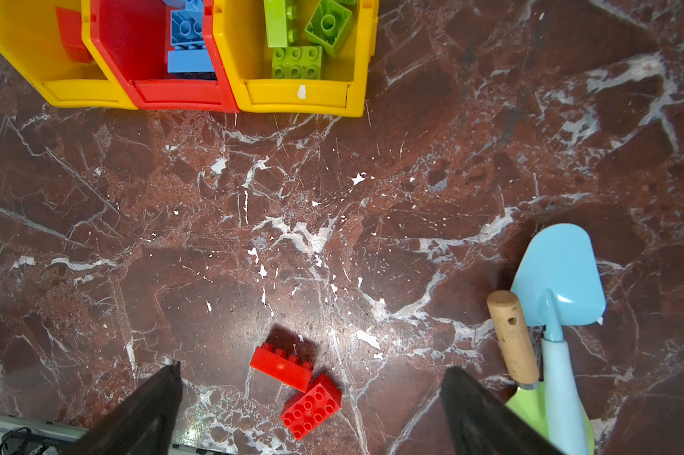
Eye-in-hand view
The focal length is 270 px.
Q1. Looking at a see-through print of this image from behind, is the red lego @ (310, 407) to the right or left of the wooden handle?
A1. right

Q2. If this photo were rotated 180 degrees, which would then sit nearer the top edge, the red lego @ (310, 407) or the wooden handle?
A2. the red lego

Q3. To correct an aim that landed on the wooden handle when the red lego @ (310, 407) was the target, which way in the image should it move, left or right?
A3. left

